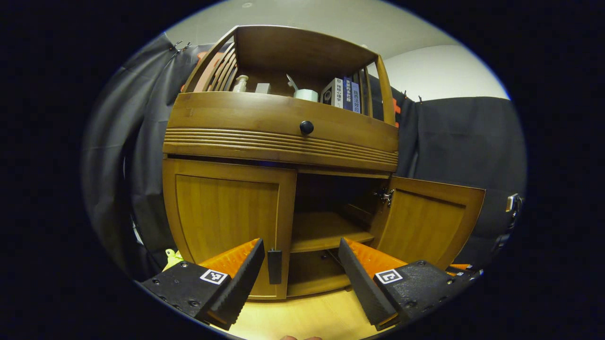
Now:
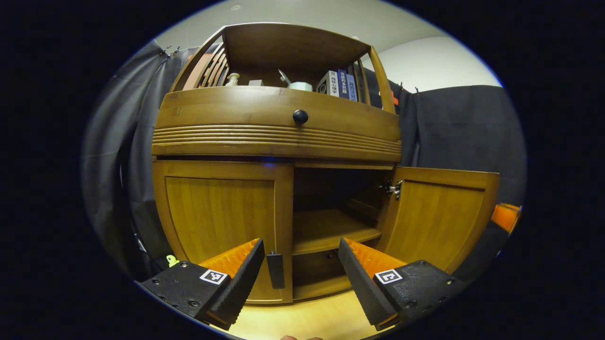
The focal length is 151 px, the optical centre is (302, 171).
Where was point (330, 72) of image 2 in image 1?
[336, 80]
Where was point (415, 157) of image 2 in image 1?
[413, 165]
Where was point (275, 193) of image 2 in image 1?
[278, 196]
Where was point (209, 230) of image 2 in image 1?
[214, 226]
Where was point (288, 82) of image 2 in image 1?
[295, 88]
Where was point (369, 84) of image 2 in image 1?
[373, 93]
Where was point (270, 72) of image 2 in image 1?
[277, 74]
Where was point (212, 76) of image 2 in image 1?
[222, 76]
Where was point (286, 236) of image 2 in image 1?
[285, 235]
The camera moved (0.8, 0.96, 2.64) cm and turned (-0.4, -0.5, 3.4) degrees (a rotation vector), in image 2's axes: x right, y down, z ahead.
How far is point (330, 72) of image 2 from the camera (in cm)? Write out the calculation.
Match in image 1: (336, 80)
Lens distortion: too large to triangulate
Depth by eye: about 46.6 cm
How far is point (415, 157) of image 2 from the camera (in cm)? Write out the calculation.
Match in image 1: (413, 165)
Lens distortion: too large to triangulate
Depth by eye: about 83.7 cm
